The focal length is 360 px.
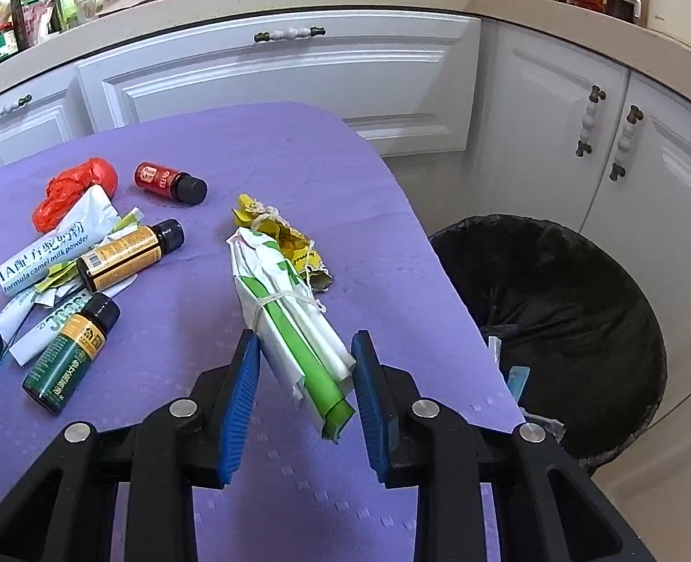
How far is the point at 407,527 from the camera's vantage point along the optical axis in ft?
0.35

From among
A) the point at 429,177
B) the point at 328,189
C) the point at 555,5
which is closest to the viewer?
the point at 328,189

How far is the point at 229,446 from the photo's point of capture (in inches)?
2.87

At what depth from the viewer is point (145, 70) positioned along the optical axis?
0.47 meters

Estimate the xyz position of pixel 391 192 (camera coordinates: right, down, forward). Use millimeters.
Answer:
(34, -63, 251)

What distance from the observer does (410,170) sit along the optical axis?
819 millimetres

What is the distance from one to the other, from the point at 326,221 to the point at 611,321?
12.60 inches

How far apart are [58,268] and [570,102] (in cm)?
68.5

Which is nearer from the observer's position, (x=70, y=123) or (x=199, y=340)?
(x=199, y=340)

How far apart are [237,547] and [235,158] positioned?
292mm

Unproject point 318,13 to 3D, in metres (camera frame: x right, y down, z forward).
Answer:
(-0.034, -0.451, 0.483)

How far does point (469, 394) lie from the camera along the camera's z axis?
0.14m

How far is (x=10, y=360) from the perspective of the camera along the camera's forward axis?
0.458 ft

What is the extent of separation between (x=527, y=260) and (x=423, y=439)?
36.8 centimetres

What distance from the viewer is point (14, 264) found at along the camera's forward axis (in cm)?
15.5

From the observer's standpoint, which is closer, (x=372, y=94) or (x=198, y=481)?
(x=198, y=481)

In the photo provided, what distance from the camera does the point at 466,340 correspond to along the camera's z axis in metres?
0.16

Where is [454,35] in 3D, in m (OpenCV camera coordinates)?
(0.228, -0.470, 0.558)

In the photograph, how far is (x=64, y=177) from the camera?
0.21 metres

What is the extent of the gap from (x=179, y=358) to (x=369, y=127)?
63.4 cm

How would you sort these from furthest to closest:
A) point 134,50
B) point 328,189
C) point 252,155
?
1. point 134,50
2. point 252,155
3. point 328,189

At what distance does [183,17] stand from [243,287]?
601 millimetres

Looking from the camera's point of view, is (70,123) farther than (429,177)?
No
